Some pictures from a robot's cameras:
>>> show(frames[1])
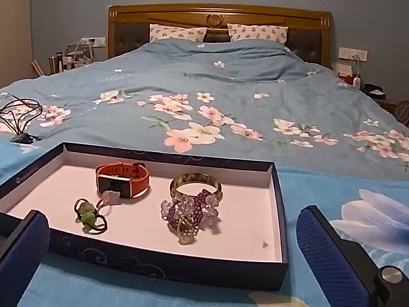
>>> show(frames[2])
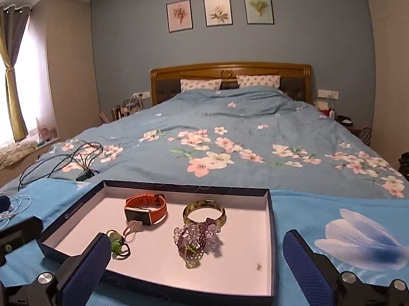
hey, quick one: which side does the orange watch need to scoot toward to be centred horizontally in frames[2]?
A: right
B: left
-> A: right
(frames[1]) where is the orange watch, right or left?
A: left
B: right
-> A: left
